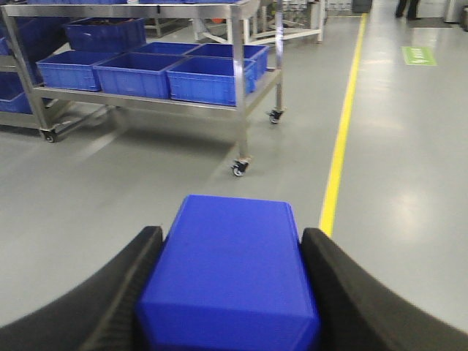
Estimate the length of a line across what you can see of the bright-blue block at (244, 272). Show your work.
Real size: about 4.1 cm
Endpoints: (153, 272), (304, 273)
Apparent size = sqrt((304 - 153)^2 + (273 - 272)^2) = 151 px
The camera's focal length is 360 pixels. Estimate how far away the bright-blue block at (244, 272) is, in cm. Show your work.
Depth = focal length * real size / apparent size = 360 * 4.1 / 151 = 9.8 cm
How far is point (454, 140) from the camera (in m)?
2.234
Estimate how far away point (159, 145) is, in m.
2.370
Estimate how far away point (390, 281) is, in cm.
134.5
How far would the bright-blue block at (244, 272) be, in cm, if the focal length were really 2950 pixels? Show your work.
Depth = focal length * real size / apparent size = 2950 * 4.1 / 151 = 80.1 cm
